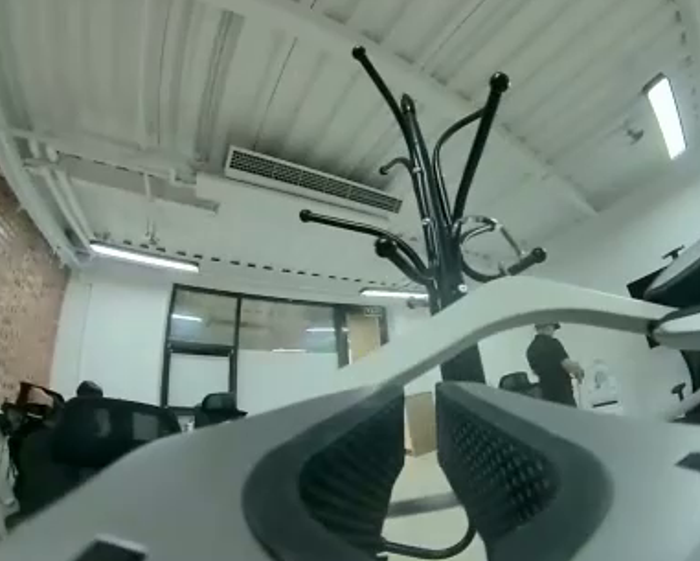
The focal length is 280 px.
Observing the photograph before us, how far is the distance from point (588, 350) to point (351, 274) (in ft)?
18.113

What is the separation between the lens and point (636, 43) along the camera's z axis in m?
1.256

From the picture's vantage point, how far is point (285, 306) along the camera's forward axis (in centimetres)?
723.8

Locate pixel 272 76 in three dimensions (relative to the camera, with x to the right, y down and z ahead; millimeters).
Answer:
(-841, -1911, 2288)

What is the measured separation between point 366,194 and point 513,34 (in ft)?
8.061

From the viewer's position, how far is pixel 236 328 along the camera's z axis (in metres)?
6.600

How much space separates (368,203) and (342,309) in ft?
15.332

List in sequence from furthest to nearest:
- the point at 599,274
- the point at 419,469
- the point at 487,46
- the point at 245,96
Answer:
1. the point at 419,469
2. the point at 599,274
3. the point at 245,96
4. the point at 487,46

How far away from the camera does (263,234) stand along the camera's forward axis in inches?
201.78

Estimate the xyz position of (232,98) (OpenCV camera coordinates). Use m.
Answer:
(-1.307, -1.804, 2.504)

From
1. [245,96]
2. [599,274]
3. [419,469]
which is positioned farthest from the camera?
[419,469]

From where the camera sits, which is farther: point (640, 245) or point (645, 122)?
point (640, 245)

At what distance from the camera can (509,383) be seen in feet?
12.025

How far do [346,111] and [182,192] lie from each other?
2613 mm

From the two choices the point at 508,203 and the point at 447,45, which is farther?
the point at 508,203

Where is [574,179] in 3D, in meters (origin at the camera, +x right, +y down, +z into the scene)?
(3.694, -1.625, 3.446)

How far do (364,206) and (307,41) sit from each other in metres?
2.092

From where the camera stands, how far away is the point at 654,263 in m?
2.975

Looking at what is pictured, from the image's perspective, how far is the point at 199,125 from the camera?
2.810 m

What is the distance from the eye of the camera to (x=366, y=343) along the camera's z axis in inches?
304.53

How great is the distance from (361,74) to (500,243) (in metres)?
4.997

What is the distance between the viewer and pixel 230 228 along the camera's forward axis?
16.179 ft

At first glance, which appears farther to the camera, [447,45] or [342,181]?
[342,181]
